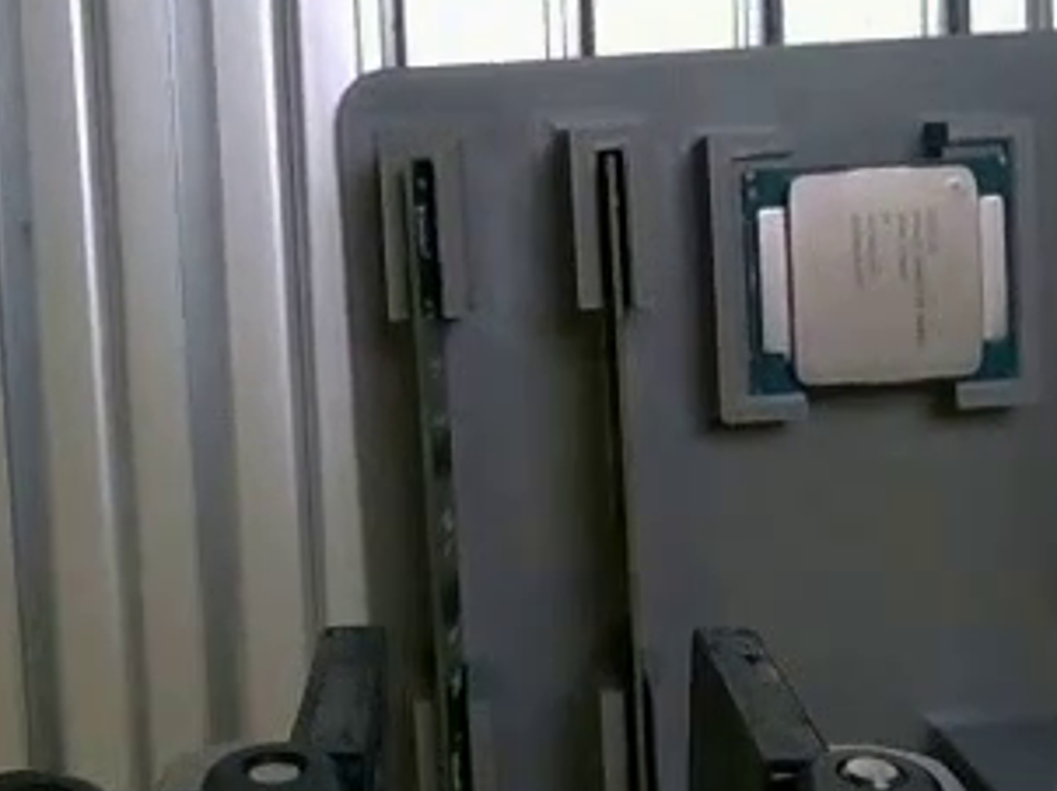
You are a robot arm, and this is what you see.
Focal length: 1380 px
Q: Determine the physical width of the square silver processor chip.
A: approx. 3.8 cm
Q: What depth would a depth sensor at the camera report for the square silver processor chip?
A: approx. 26.9 cm
